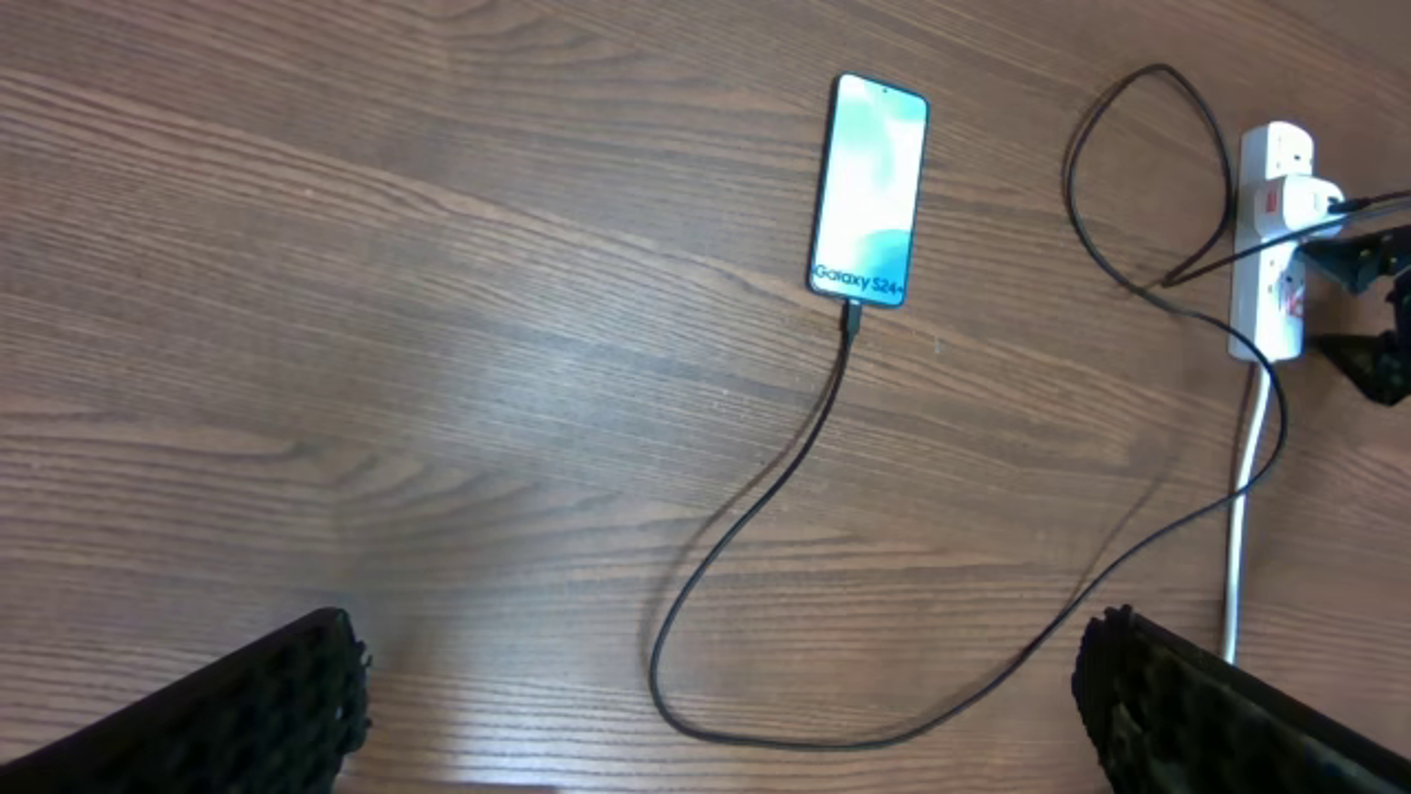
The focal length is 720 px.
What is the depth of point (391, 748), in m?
0.412
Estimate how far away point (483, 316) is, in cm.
42.8
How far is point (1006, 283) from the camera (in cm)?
55.1
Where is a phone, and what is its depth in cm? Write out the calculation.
Position in the image: (860, 263)
Opposite edges: (855, 297), (883, 83)
Size in pixels = sqrt((883 - 855)^2 + (297 - 83)^2) = 216 px
Actual size ≈ 15.4 cm
Depth = focal length * actual size / size in pixels = 720 * 15.4 / 216 = 51.3 cm
